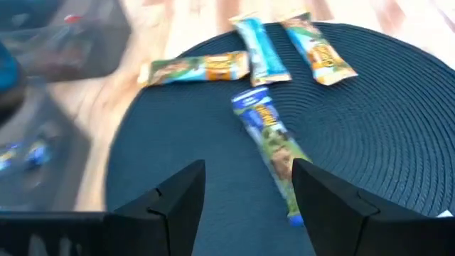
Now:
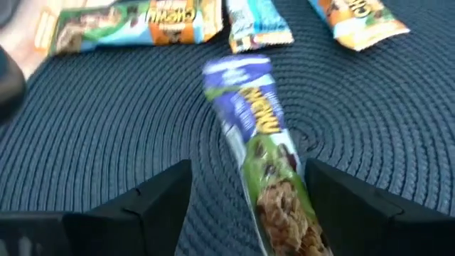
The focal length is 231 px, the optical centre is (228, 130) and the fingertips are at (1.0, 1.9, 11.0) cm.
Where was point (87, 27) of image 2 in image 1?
[169, 71]
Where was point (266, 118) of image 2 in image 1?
[269, 118]
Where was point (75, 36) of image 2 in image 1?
[163, 76]
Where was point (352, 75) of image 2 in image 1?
[326, 100]
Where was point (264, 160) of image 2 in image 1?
[271, 139]
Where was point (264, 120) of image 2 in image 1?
[267, 119]
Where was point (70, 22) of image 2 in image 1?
[160, 68]
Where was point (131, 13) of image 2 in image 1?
[194, 63]
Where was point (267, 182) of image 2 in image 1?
[274, 149]
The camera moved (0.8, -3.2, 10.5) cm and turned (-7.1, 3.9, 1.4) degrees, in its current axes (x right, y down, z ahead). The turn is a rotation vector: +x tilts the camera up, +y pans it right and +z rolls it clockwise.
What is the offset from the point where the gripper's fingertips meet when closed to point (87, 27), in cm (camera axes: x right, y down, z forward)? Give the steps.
In image 1: (169, 71)
Lens distortion: small
With the camera's turn undone = (169, 71) rotated by (7.1, -3.9, -1.4) degrees = (147, 40)
Shift in x = 147 - 87 = 60 px
Pixels from centre = 147 - 228 = -81 px
Depth = (focal length * move right - pixels from centre * move ahead) / shift = (231 * 0.8 - (-81) * 10.5) / 60 = (184.8 - (-850.5)) / 60 = 1035.3 / 60 = 17.3 cm
Right of the camera ≈ -10.7 cm
Down from the camera ≈ -7.8 cm
From the fingertips = (right, down, depth) - fingertips = (-10.7, -7.8, 17.3) - (1.0, 1.9, 11.0) = (-11.7, -9.7, 6.3) cm
Between the fingers? no
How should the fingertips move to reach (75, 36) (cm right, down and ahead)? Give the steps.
In image 1: (163, 76)
Lens distortion: small
With the camera's turn undone = (163, 76) rotated by (7.1, -3.9, -1.4) degrees = (141, 45)
Shift in x = 141 - 75 = 66 px
Pixels from centre = 141 - 228 = -87 px
Depth = (focal length * move right - pixels from centre * move ahead) / shift = (231 * 0.8 - (-87) * 10.5) / 66 = (184.8 - (-913.5)) / 66 = 1098.3 / 66 = 16.6 cm
Right of the camera ≈ -11.1 cm
Down from the camera ≈ -6.9 cm
From the fingertips = (right, down, depth) - fingertips = (-11.1, -6.9, 16.6) - (1.0, 1.9, 11.0) = (-12.1, -8.8, 5.6) cm
Between the fingers? no
